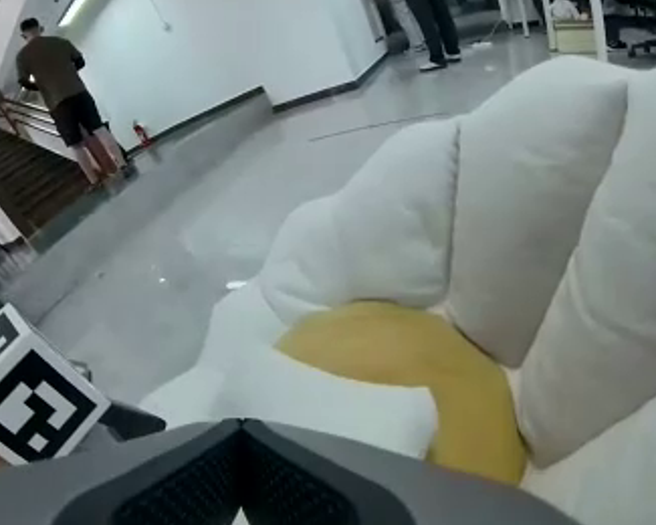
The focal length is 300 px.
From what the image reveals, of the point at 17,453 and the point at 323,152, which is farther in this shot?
the point at 323,152

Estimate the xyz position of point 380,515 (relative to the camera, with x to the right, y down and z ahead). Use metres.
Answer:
(0.014, 0.052, 0.054)

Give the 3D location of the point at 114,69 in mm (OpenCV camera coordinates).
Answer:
(-3004, -2969, 3372)

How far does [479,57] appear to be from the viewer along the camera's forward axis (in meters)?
2.628

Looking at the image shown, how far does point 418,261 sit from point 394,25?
17.055 ft

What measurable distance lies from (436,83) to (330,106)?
965 mm

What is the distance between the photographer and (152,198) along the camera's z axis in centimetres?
201.2

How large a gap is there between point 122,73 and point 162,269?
13.604ft

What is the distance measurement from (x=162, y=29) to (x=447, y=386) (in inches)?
180.23

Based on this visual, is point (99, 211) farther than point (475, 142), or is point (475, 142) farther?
point (99, 211)

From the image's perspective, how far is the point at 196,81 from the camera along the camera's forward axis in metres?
3.349

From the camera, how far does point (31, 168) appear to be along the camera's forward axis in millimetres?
2876

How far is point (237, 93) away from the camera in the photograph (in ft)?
11.032

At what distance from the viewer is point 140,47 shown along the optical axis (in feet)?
10.242

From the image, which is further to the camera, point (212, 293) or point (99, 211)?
point (99, 211)

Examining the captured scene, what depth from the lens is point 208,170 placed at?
2.408m

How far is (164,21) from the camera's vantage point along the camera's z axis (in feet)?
9.404
